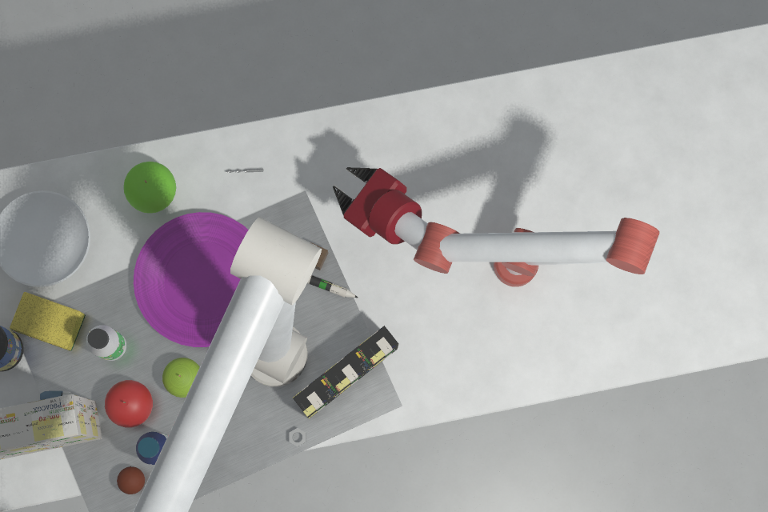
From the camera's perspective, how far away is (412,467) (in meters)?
2.92

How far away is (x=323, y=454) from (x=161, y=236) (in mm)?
861

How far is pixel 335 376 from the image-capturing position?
2112mm

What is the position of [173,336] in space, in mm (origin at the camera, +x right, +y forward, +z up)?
(-332, 2191, -127)

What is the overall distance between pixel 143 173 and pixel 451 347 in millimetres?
559

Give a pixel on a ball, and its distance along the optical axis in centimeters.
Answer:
[130,480], 213.1 centimeters

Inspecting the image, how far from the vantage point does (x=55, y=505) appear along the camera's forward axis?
2.89 meters

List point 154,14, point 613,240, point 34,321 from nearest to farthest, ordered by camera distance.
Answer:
point 613,240 → point 34,321 → point 154,14

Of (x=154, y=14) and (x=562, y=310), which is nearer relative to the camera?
(x=562, y=310)

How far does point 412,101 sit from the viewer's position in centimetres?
228.0

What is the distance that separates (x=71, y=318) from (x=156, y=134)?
36.33 inches

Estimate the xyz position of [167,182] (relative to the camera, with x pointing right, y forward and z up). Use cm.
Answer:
(-34.0, 218.7, 11.5)

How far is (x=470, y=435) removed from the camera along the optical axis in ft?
9.61

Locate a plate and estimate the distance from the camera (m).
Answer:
(188, 276), 2.221 m

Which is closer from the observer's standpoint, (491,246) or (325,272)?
(491,246)

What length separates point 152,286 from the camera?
2211mm

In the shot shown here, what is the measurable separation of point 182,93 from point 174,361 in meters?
1.03

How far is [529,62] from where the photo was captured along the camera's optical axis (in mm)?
3060

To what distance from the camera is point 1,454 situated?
207.4cm
